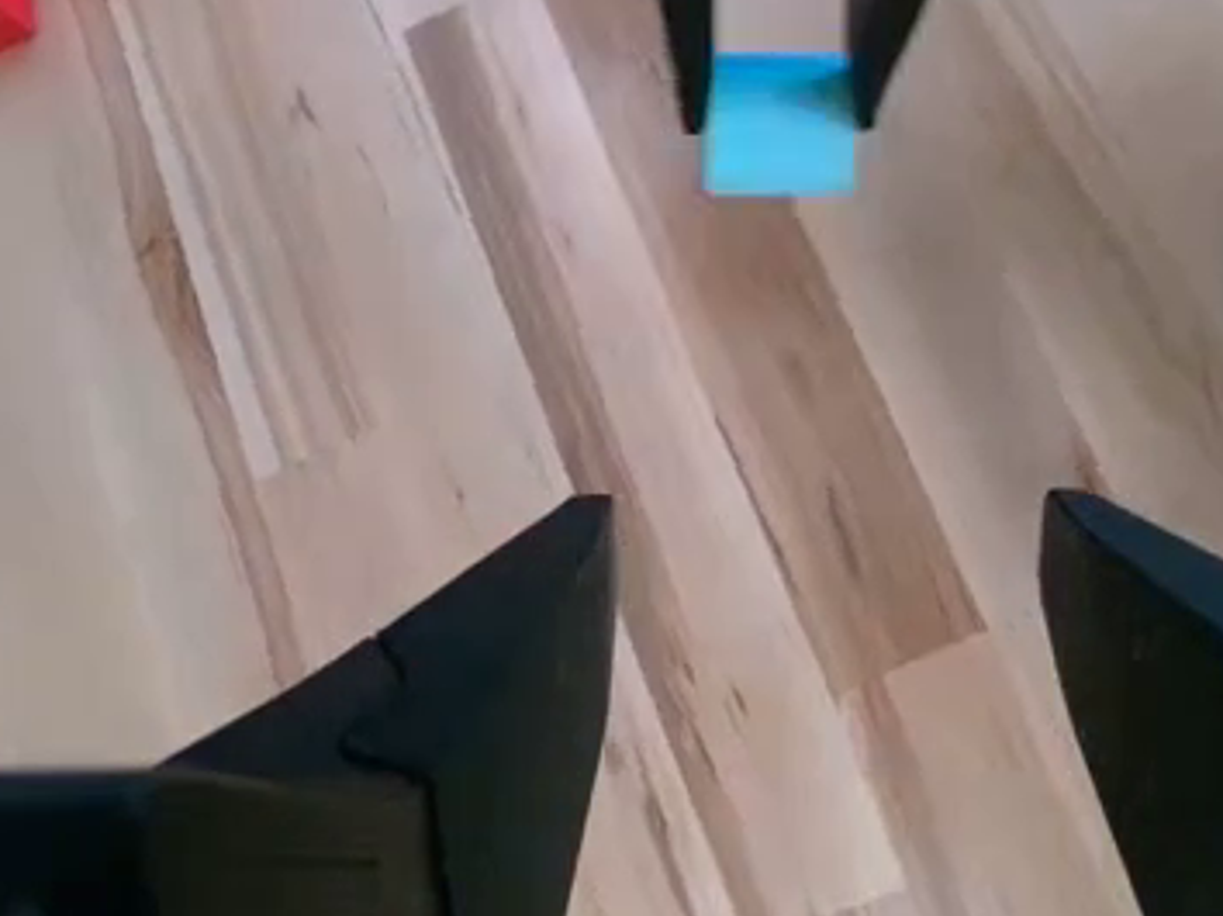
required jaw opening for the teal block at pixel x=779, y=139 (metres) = 0.029
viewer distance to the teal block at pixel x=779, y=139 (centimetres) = 22.0
